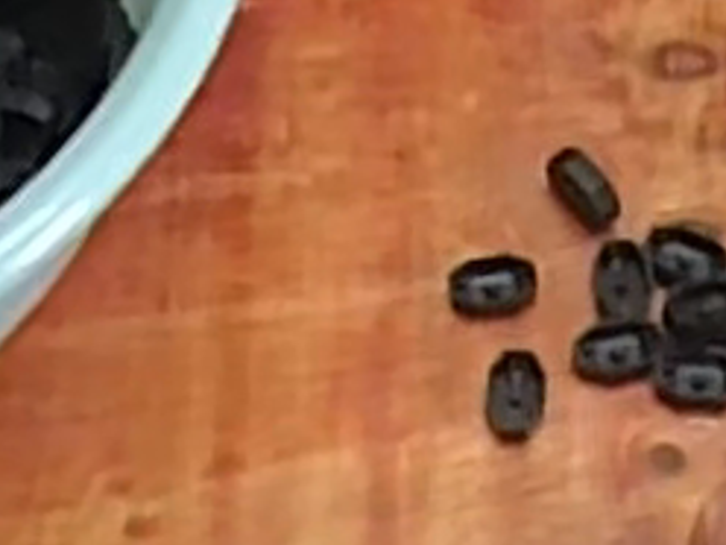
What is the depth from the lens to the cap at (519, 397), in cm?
47.5
